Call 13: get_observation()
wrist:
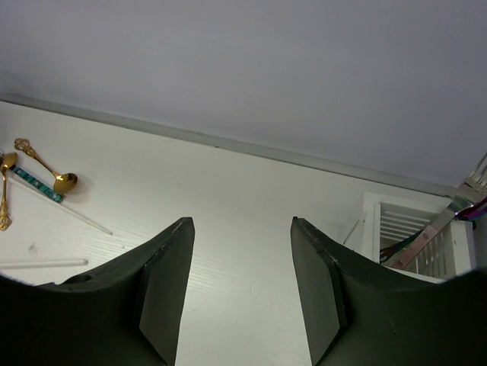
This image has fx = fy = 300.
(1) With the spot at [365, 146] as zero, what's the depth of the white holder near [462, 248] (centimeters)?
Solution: -18.5
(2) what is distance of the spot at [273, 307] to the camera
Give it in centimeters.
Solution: 40.4
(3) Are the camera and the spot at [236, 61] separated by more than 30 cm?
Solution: yes
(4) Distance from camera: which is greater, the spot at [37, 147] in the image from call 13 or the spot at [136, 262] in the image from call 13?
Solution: spot at [37, 147] in the image from call 13
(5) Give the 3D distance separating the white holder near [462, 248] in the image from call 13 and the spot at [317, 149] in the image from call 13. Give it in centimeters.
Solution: 27.3
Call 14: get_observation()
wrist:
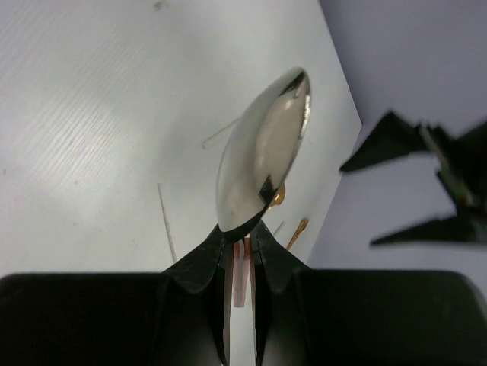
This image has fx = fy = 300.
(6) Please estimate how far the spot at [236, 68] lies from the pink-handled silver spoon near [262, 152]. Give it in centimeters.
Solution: 33.4
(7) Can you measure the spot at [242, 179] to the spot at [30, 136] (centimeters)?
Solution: 22.3
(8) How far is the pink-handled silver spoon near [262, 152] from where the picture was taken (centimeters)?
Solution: 10.9
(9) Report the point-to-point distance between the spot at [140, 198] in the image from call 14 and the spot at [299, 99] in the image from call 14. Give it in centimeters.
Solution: 26.3
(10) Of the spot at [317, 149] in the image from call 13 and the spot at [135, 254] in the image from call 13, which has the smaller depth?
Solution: spot at [135, 254] in the image from call 13
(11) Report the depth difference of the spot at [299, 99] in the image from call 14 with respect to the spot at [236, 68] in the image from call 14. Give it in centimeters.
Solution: -30.1
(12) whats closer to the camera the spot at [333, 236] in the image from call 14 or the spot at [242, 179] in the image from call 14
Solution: spot at [242, 179] in the image from call 14
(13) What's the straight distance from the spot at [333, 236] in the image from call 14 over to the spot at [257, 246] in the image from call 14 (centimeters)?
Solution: 65.7
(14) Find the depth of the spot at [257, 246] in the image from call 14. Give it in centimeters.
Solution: 10.2
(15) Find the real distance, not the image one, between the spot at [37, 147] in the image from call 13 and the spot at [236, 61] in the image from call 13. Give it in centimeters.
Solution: 41.6
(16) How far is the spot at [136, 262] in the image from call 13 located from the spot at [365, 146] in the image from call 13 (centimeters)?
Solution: 47.1
